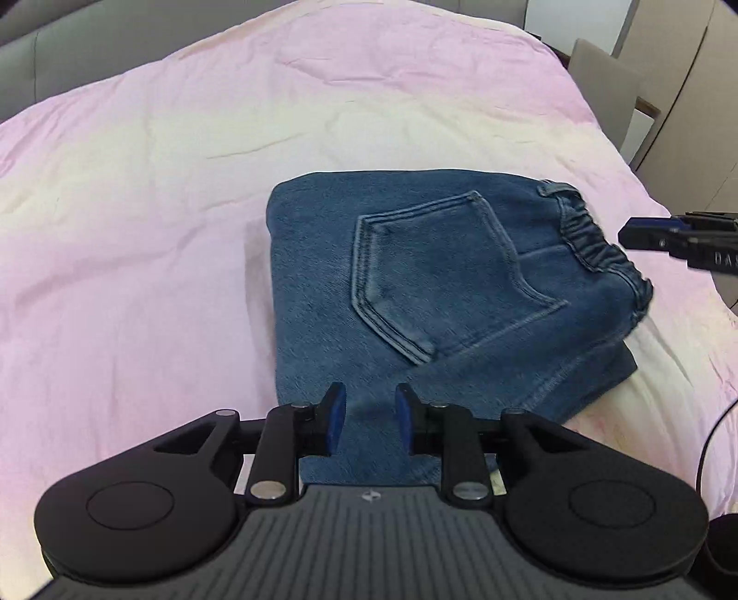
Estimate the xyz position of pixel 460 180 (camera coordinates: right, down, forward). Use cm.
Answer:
(8.0, -11.7, 29.0)

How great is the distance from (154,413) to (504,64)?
938mm

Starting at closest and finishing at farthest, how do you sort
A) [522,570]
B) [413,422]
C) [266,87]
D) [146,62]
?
[522,570], [413,422], [266,87], [146,62]

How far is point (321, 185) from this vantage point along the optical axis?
0.280 meters

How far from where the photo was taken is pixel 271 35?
0.572 metres

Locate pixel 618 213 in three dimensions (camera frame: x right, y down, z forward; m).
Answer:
(0.402, -0.155, 0.441)

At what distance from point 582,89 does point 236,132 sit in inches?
44.18

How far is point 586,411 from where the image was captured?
24.4cm

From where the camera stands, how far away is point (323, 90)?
0.492 metres

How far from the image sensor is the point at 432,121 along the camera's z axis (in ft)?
1.567

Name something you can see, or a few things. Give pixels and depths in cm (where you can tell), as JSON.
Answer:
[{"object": "black cable", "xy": [705, 446]}, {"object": "pink bed sheet", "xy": [139, 231], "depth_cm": 28.4}]

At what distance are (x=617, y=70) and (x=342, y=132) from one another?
1196 mm

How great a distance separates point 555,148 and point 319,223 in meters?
0.512

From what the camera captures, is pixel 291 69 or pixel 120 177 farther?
pixel 291 69

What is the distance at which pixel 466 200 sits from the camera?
0.919 feet

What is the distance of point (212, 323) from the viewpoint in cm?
24.9

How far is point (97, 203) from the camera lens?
0.966 feet

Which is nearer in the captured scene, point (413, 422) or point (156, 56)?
point (413, 422)
